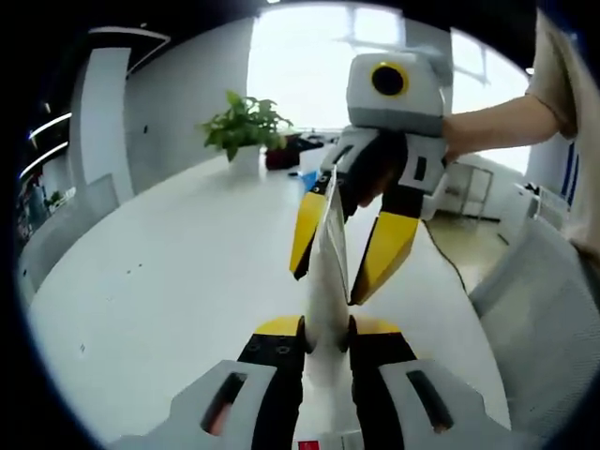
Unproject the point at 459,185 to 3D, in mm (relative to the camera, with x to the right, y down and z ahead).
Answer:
(1667, -544, 1896)

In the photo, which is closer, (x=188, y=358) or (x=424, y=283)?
(x=188, y=358)

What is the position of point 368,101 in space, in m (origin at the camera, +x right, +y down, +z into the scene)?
(0.036, -0.094, 0.120)

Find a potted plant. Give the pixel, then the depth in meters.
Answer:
(242, 127), 0.628 meters

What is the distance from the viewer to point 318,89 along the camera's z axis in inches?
67.40

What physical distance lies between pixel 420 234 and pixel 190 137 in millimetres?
2550

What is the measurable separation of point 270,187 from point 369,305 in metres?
0.506

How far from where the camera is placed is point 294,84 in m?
1.679

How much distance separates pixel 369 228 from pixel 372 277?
33.7 cm

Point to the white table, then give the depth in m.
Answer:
(169,280), 0.251 m

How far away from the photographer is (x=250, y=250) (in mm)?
337

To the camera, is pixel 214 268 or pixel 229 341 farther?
pixel 214 268

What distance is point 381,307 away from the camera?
0.237 m

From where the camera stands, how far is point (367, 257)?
0.092 metres

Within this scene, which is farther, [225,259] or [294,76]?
[294,76]

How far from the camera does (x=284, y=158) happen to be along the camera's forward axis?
2.799 ft

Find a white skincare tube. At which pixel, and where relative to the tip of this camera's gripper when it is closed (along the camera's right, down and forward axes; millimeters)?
(327, 272), offset (6, -35, -49)

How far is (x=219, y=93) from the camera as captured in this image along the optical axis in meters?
1.622

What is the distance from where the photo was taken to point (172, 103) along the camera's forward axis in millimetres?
1556

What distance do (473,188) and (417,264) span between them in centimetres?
240.4
